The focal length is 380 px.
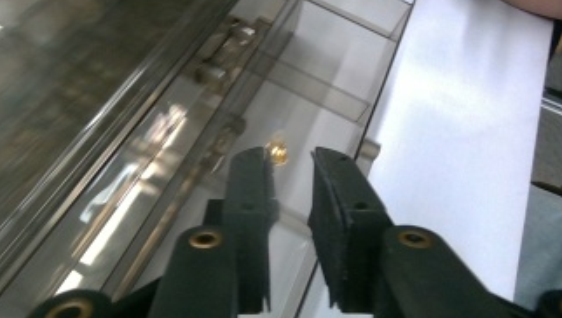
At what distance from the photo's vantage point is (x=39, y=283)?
0.097 m

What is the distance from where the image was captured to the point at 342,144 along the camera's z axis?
0.778 ft

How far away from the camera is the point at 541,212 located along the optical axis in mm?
353

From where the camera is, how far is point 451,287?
6.1 cm

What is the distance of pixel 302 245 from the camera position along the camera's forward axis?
0.670 ft

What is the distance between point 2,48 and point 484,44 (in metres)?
0.320

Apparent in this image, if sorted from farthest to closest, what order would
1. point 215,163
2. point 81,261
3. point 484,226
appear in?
point 484,226 → point 215,163 → point 81,261

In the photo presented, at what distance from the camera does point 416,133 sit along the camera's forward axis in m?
0.254

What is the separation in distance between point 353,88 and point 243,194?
19.2cm

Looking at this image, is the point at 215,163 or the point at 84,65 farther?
the point at 215,163

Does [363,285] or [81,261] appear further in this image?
[81,261]

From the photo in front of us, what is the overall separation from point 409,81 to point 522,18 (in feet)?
0.466

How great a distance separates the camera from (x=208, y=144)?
207 millimetres

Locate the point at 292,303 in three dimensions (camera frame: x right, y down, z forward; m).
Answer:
(0.005, 0.072, 0.191)

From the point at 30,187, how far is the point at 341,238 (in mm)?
80

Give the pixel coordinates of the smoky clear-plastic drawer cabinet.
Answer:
(58, 103)

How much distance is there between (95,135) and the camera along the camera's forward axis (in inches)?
4.15

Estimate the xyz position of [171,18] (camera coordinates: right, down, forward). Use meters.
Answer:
(-0.039, -0.050, 0.132)
